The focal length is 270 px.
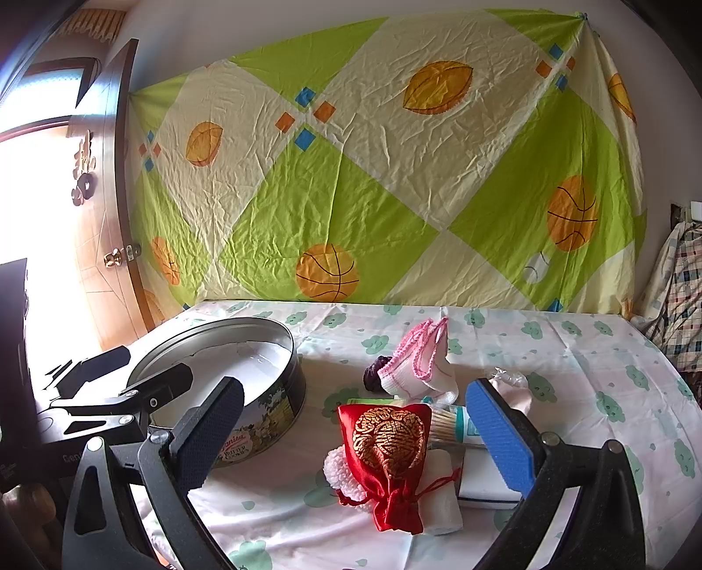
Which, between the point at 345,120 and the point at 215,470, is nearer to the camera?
the point at 215,470

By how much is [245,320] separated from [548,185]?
63.3 cm

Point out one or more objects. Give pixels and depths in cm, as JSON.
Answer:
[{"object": "red pouch", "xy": [388, 456], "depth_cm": 17.9}, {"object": "empty round tin", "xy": [268, 397], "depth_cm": 25.5}, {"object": "purple scrunchie", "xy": [373, 377], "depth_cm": 32.0}, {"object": "pink-trimmed sock", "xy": [419, 366], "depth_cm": 27.2}, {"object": "table", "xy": [571, 351], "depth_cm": 34.3}, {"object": "white roll", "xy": [443, 496], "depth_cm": 16.4}]

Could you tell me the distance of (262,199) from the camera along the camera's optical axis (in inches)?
21.54

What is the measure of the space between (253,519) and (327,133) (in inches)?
23.76

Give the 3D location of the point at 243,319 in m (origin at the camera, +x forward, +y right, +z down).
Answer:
(0.442, -0.192, 0.030)

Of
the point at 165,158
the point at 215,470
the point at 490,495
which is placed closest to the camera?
the point at 490,495

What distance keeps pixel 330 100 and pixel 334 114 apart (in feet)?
0.116

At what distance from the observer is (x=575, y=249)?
418 mm

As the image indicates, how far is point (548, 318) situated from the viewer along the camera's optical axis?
1.497 ft

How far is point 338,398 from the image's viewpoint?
33.7cm

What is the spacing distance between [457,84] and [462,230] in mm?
299

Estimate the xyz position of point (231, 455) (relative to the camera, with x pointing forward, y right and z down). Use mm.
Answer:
(231, -130, 163)

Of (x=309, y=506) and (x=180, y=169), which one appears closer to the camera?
(x=309, y=506)

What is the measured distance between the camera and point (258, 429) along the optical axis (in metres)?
0.247

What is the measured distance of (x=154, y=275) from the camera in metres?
0.787

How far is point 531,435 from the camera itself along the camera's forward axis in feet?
0.212

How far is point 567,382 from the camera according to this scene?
0.283 meters
